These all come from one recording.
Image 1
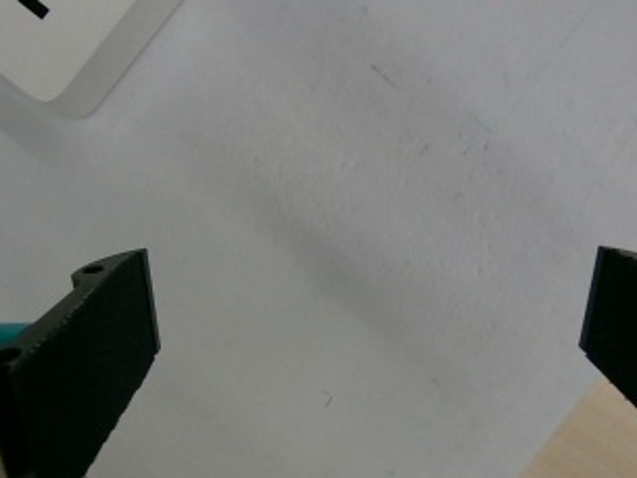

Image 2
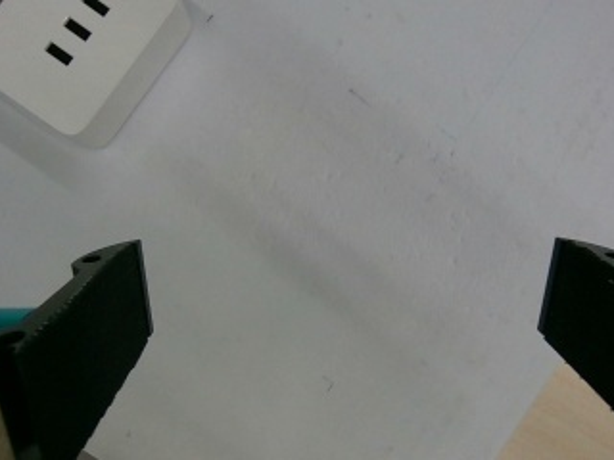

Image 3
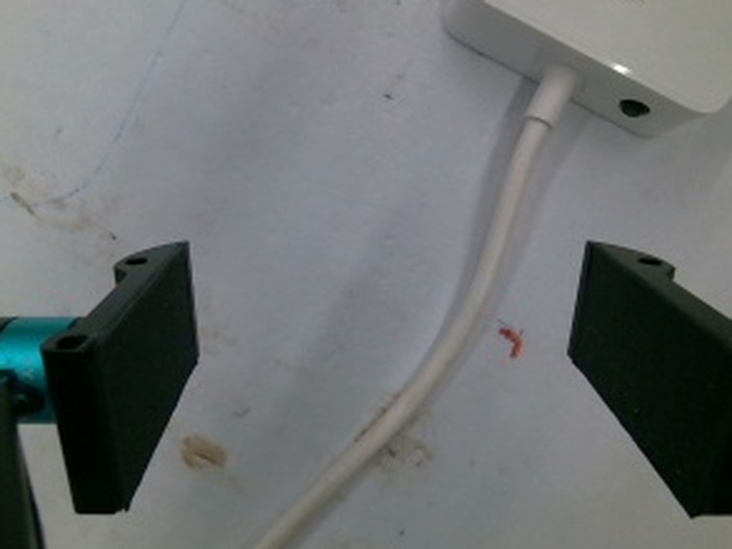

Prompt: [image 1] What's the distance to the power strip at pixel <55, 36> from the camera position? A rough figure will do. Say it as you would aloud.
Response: One hundred seventy-five millimetres.

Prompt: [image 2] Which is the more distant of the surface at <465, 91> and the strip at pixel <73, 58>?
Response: The surface at <465, 91>.

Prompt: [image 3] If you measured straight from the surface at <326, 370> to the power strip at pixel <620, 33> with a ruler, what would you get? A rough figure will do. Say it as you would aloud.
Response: One hundred thirty-six millimetres.

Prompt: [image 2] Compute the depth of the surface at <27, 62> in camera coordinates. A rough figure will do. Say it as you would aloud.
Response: One hundred eighty-three millimetres.

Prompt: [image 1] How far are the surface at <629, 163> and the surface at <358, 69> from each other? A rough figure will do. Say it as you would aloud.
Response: One hundred forty-one millimetres.

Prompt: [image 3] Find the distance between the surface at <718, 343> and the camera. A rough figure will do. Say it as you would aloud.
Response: Seventy-five millimetres.

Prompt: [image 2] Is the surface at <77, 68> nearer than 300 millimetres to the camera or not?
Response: Yes.

